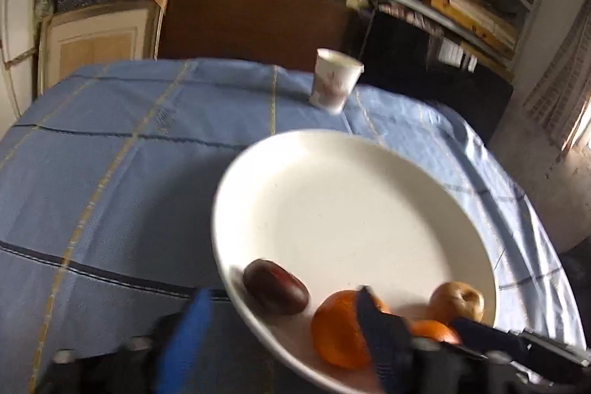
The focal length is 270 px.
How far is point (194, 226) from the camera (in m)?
0.20
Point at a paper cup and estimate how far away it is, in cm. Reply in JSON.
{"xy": [337, 71], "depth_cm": 33.2}
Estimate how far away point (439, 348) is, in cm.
7.1
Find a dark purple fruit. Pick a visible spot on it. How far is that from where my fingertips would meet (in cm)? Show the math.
Where the fingertips would meet: pixel (280, 294), depth ≈ 13.1 cm
Dark purple fruit: pixel (268, 283), depth ≈ 14.4 cm
Forward = object depth − fingertip depth = 14.4 − 13.1 = 1.3 cm
Right of the fingertips ≈ -0.6 cm
Down from the fingertips ≈ -0.2 cm
Straight-line distance = √(forward² + right² + down²) = √(1.3² + (-0.6)² + (-0.2)²) = 1.4 cm
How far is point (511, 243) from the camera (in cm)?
28.1
